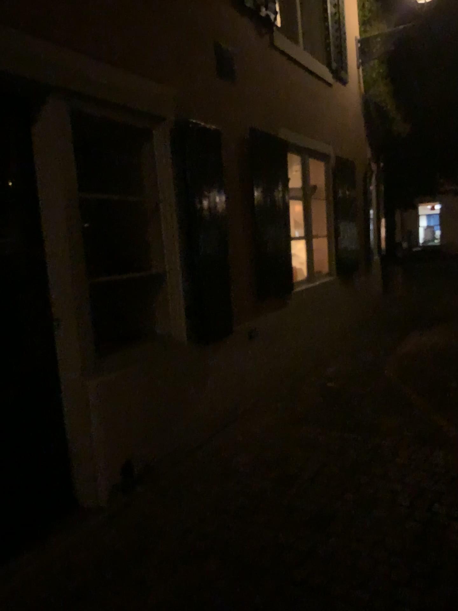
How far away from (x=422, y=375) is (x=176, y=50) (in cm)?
342

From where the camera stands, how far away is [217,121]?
397cm

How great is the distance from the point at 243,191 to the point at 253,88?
1017 millimetres

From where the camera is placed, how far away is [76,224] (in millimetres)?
2775

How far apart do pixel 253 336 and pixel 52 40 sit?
2685 mm

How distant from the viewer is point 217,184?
363 centimetres

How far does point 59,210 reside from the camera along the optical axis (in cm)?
270

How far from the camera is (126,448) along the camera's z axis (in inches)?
116

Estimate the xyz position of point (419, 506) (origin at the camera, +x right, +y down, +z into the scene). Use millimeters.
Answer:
(1016, 1096, 2723)

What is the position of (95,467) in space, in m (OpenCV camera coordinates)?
(-0.73, 0.93, 2.85)

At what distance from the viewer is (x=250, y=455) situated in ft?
11.1

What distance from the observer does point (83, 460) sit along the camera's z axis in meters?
2.84

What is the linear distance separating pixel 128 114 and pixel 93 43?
45 cm

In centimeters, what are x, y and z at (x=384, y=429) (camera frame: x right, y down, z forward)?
(111, 93, 367)

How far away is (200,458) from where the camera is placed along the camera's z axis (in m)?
3.40

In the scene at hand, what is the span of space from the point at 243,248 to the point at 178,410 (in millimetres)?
1522

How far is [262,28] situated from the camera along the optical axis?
4.91m

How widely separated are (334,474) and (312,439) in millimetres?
508
